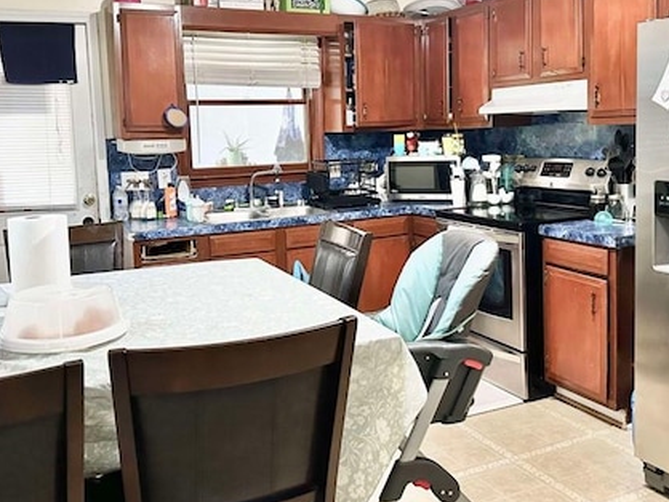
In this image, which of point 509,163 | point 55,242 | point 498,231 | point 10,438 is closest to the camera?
point 10,438

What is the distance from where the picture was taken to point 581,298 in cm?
323

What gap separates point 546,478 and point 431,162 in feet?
7.28

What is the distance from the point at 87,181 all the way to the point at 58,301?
279 centimetres

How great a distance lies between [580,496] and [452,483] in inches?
30.1

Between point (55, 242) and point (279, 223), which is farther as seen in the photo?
point (279, 223)

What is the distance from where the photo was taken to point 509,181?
423 centimetres

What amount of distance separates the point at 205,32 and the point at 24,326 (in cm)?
305

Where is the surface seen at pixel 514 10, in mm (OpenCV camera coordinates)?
(1064, -1423, 3859)

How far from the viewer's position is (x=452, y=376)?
1.98 meters

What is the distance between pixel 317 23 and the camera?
4.45 meters

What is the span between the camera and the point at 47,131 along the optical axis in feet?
13.9

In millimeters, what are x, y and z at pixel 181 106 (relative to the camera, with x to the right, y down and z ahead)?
(-948, -902, 4156)

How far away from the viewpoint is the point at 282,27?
436 cm

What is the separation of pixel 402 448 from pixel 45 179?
3129 millimetres

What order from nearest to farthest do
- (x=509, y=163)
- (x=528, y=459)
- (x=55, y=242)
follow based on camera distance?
(x=55, y=242), (x=528, y=459), (x=509, y=163)

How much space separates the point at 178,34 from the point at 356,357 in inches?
120

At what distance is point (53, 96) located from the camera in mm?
4215

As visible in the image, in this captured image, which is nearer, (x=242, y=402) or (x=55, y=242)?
(x=242, y=402)

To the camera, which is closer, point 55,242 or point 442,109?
point 55,242

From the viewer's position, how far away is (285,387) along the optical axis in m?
1.37

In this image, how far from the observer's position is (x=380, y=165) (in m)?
5.01

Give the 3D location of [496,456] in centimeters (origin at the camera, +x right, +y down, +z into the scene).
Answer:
(70, 88, 297)
